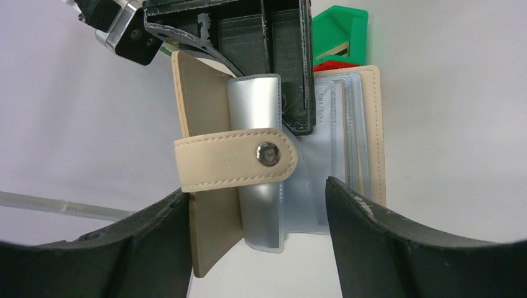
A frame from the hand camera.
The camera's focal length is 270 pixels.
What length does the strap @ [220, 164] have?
Roughly 0.049 metres.
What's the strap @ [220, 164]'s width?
Roughly 0.022 metres.
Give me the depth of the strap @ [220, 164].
Roughly 0.107 metres.
